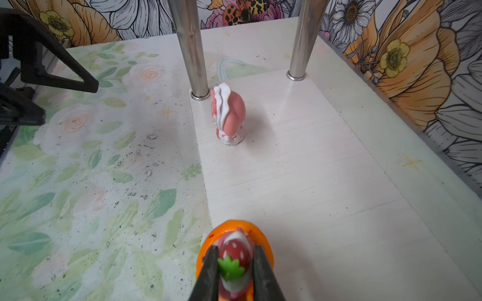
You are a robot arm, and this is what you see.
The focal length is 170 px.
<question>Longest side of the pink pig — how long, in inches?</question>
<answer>2.5 in</answer>
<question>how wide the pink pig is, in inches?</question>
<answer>1.4 in</answer>
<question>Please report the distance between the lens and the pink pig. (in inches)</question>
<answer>6.5 in</answer>
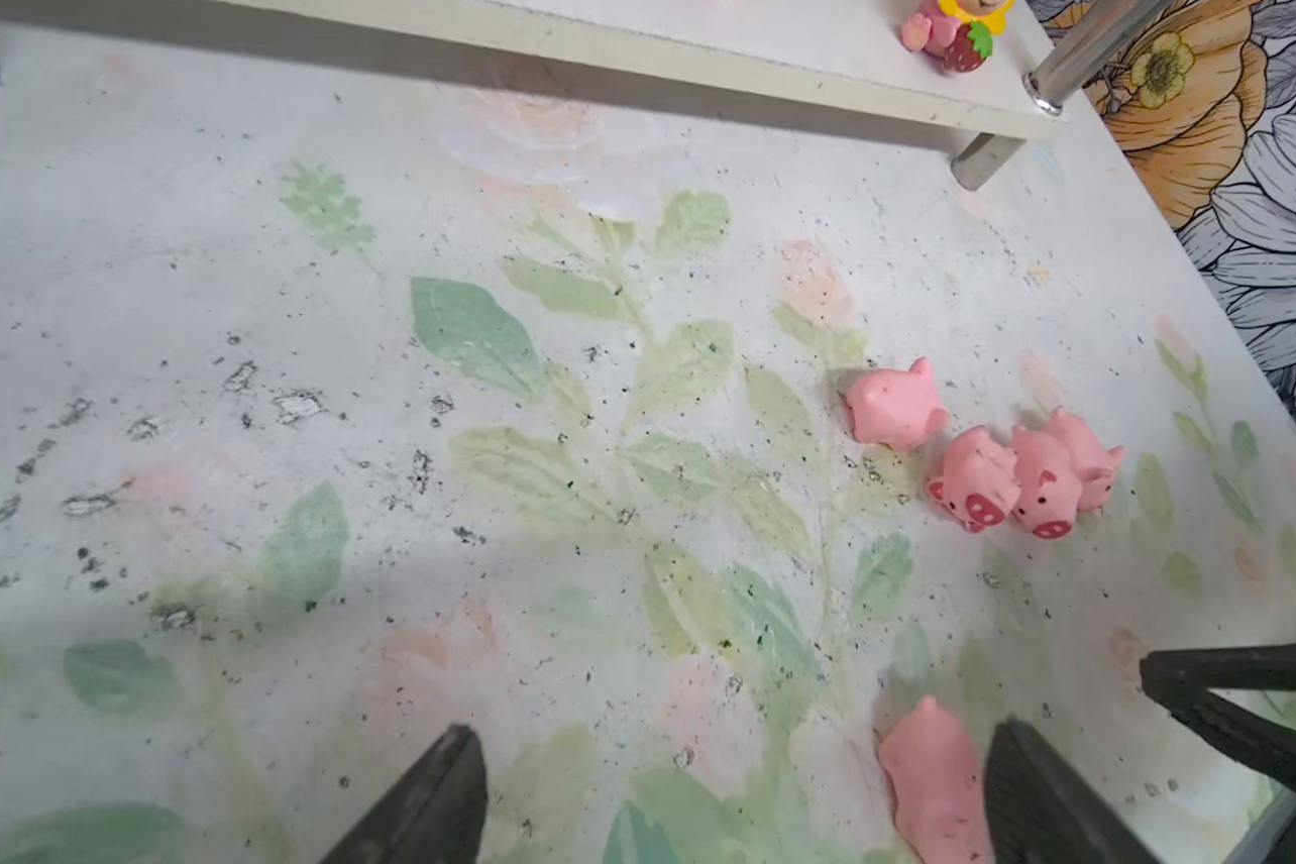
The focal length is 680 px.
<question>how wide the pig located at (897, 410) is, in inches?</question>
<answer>1.6 in</answer>
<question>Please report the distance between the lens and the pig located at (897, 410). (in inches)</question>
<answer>11.1 in</answer>
